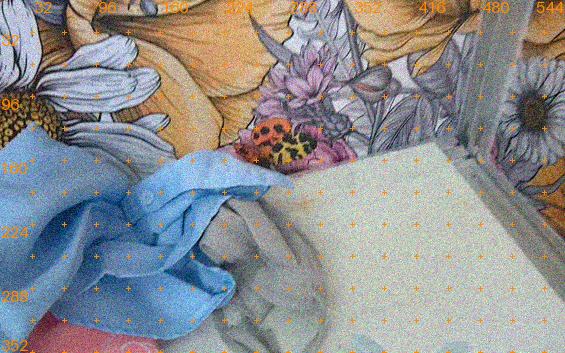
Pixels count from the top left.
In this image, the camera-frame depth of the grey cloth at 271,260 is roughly 31.3 centimeters.
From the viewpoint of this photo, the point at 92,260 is 27.6 centimeters away.
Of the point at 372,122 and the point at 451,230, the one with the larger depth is the point at 372,122.
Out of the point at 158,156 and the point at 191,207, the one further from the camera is the point at 158,156.
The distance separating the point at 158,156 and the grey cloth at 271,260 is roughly 23.6 centimeters.
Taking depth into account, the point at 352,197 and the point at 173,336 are 25.1 centimeters apart.
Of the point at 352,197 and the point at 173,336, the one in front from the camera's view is the point at 173,336.
